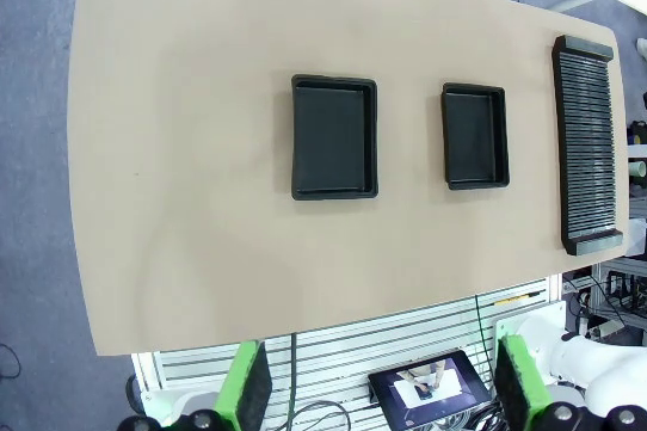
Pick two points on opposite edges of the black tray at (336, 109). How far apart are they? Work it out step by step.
Actual size ~ 13.0 cm
Edges: (294, 137), (375, 137)
Size in the image = 375 - 294 = 81 px
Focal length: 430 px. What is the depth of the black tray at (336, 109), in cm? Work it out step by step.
Depth = focal length * actual size / size in the image = 430 * 13.0 / 81 = 69.0 cm
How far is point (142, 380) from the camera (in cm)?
70.0
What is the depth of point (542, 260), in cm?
88.6
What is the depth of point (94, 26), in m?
0.504
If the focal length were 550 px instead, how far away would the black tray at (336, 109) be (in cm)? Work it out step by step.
Depth = focal length * actual size / size in the image = 550 * 13.0 / 81 = 88.3 cm
